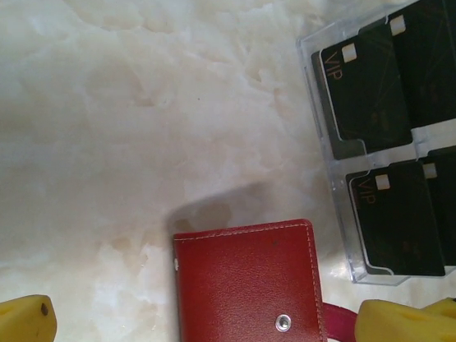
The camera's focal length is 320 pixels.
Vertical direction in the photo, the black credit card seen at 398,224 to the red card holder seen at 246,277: down.
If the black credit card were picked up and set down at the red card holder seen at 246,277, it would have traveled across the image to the left.
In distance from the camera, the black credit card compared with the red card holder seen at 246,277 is farther.
